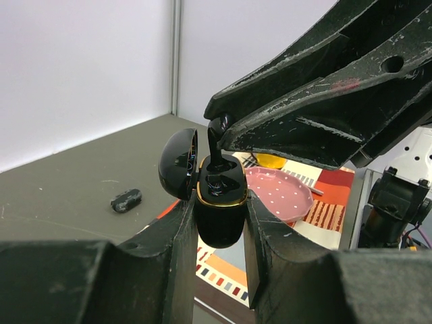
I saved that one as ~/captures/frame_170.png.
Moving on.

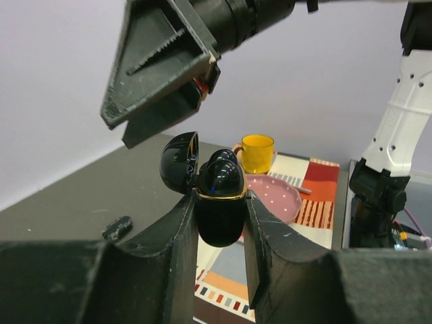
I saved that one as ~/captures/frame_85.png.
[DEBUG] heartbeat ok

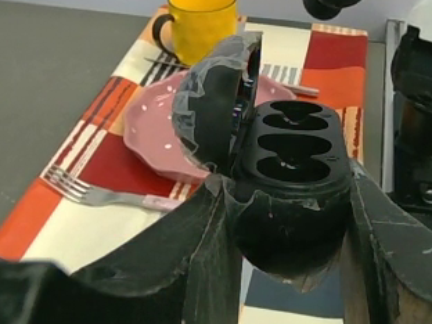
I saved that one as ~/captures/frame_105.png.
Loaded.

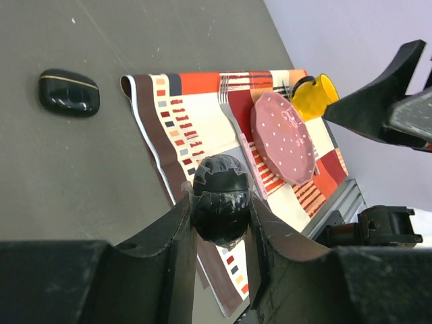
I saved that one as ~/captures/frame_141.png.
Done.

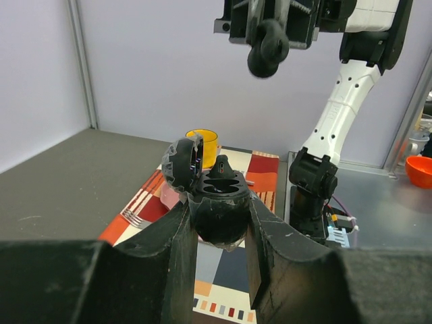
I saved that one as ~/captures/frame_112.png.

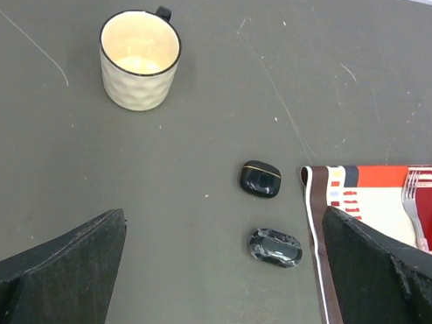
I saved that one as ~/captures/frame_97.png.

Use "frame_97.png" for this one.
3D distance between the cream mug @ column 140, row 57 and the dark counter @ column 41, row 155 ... 0.17 m
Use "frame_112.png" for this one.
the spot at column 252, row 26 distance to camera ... 0.12 m
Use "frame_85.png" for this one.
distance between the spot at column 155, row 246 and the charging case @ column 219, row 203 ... 0.05 m
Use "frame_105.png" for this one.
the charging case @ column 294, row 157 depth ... 0.13 m
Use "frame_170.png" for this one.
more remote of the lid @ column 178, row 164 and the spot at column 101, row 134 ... the spot at column 101, row 134
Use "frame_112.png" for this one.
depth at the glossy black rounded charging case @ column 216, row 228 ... 0.09 m
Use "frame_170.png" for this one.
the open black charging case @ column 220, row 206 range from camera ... 0.11 m
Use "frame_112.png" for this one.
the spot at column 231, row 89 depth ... 0.81 m
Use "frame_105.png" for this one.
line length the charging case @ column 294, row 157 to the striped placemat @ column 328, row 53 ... 0.63 m
